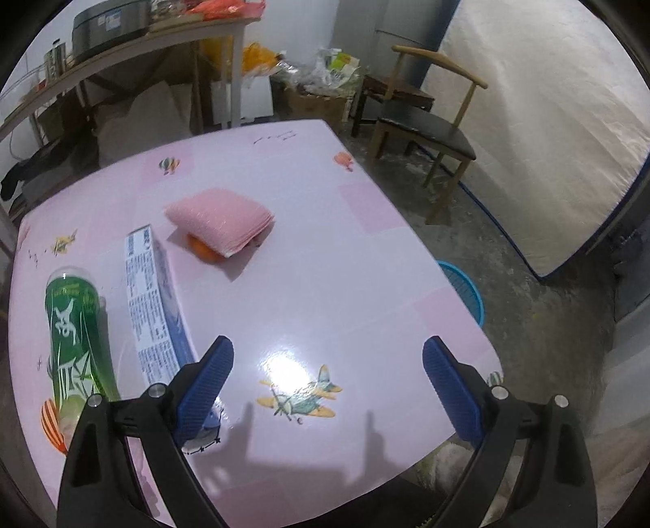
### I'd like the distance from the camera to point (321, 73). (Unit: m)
1.054 m

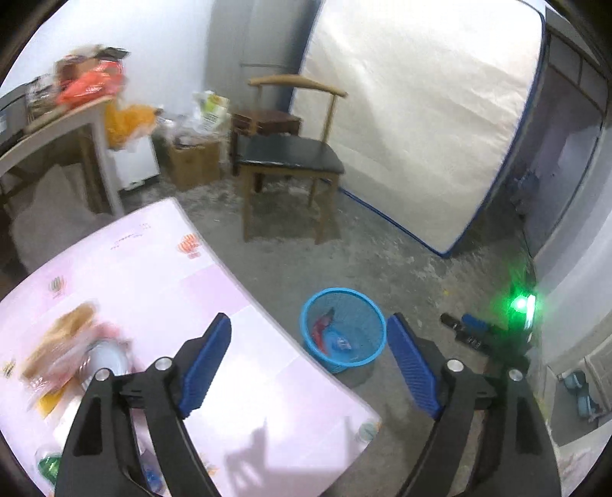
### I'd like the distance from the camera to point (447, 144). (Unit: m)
0.962 m

